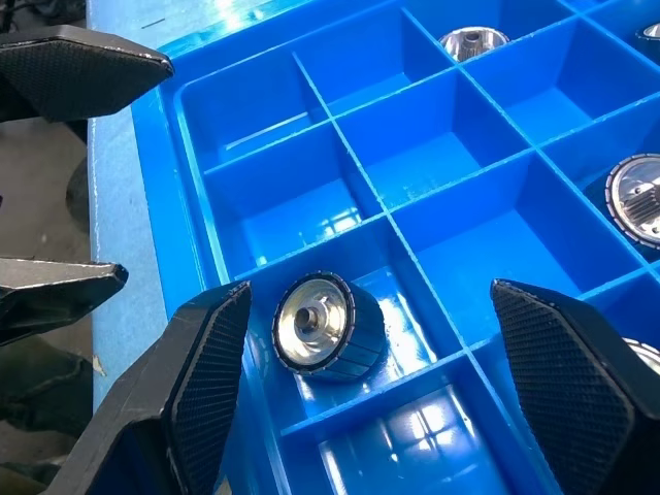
Q: How much is the width of the metal roller at pixel 328,325?
[a] 8 cm
[b] 17 cm
[c] 2 cm
[d] 4 cm
A: d
